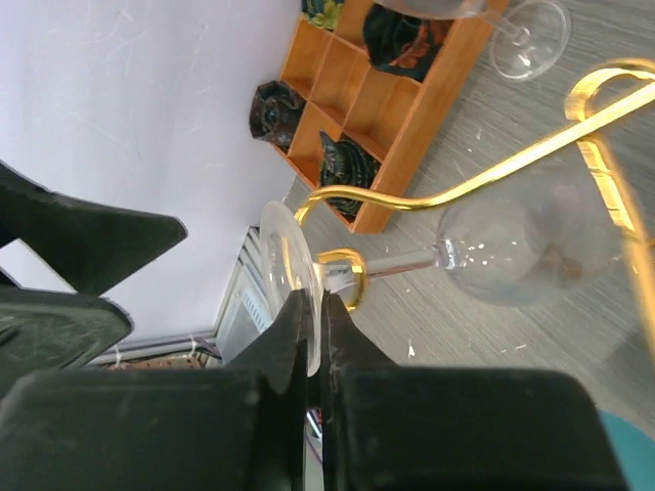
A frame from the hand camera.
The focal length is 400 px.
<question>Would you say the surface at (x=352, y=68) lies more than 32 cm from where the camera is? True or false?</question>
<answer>True.</answer>
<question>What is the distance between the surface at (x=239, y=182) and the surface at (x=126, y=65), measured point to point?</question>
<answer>About 24.2 cm, straight-line.</answer>
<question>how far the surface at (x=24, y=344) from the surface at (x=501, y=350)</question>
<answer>Somewhere around 36.9 cm.</answer>
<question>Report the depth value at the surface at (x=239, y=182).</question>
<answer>Close to 66.9 cm.</answer>
